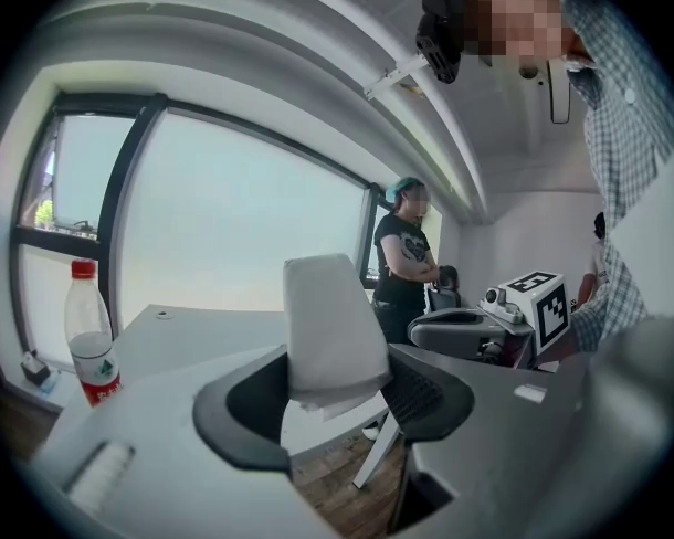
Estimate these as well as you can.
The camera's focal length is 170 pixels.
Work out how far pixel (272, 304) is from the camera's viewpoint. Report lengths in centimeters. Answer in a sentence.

Seen from the camera, pixel (272, 304) lies at a depth of 109.0 centimetres.

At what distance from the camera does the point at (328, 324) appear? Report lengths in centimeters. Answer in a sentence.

The camera sees the point at (328, 324) at a depth of 8.6 centimetres.

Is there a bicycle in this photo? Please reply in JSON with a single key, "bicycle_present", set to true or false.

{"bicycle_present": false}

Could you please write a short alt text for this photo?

A fisheye view from a gripper holding a white object over a table, with people standing in a bright room behind it.

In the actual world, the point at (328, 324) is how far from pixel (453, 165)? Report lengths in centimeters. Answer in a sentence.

From the point at (328, 324) to pixel (453, 165) it is 174.3 centimetres.

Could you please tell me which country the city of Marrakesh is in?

Morocco

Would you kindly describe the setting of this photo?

It is an indoor room with white walls, large dark-framed windows and a wood-look floor.

